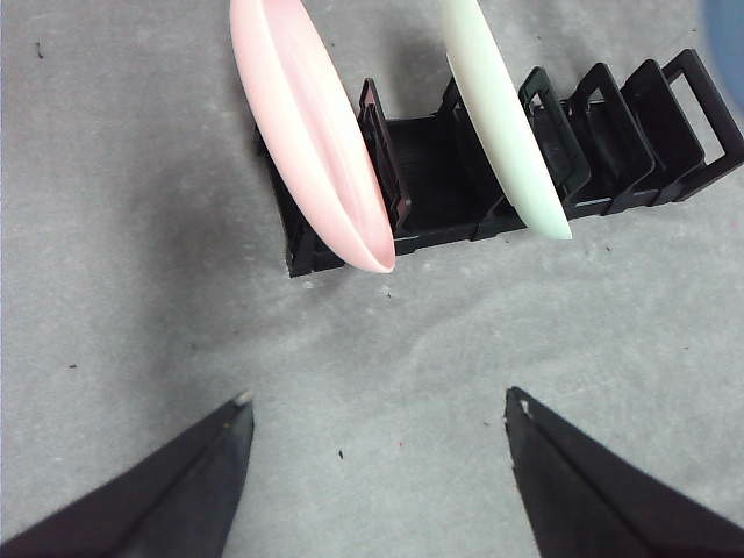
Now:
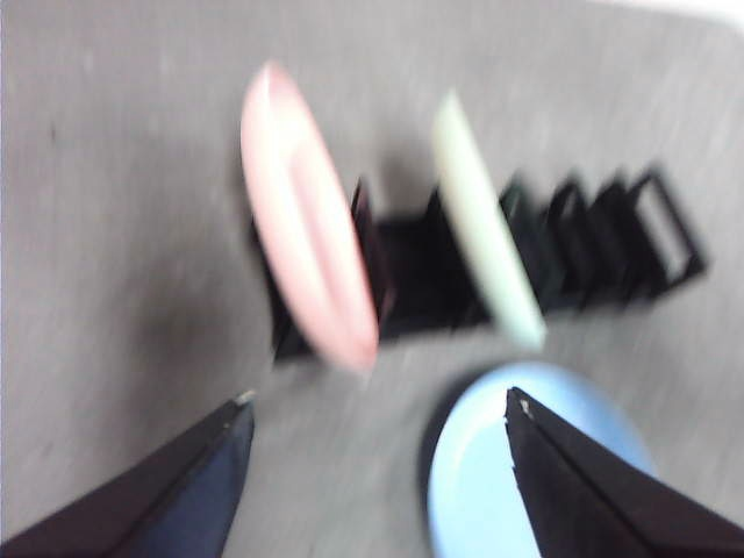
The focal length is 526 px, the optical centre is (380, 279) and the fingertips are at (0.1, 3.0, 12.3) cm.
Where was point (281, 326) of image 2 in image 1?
[295, 238]
